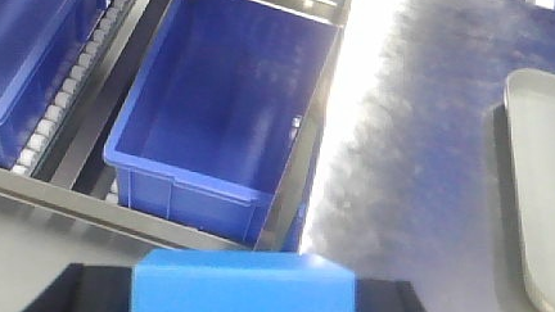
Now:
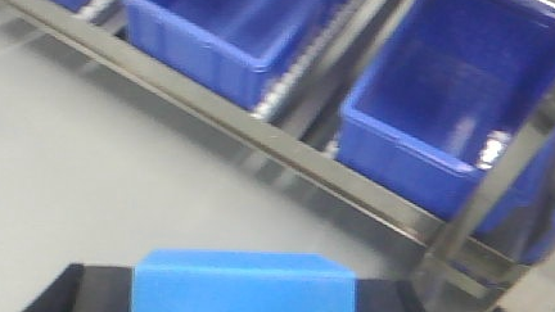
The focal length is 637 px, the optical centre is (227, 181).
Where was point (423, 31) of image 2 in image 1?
[199, 27]
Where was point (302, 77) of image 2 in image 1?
[67, 111]
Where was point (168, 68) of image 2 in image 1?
out of view
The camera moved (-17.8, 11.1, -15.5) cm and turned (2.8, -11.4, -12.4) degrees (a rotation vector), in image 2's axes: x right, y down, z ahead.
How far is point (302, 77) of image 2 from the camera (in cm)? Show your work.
In image 1: (67, 111)
Lens distortion: small
Without the rotation = (67, 111) rotated by (-2.8, 11.4, 12.4) degrees = (211, 125)
Disparity in x = 211 - 302 = -91 px
Pixels from centre = 211 - 227 = -16 px
Depth = (focal length * move right - pixels from centre * move ahead) / disparity = (637 * (-17.8) - (-16) * (-15.5)) / (-91) = (-11338.6 - 248) / (-91) = -11586.6 / (-91) = 127.3 cm
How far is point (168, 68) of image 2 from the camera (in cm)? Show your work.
In image 1: out of view, so can't triangulate
Depth ~ 122.7 cm
